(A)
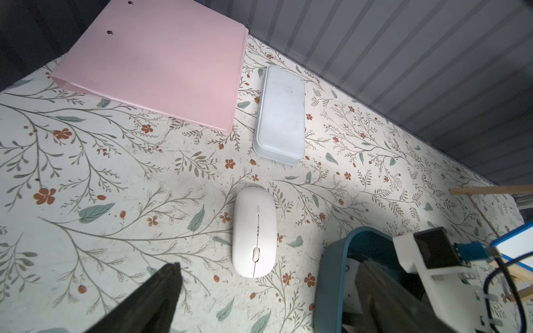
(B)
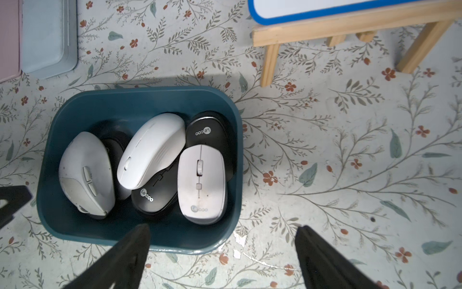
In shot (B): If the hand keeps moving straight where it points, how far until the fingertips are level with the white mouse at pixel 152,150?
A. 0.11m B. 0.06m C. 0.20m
A

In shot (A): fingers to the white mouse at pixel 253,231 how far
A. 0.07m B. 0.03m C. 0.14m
C

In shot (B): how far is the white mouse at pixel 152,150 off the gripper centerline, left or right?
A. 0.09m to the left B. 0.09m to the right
A

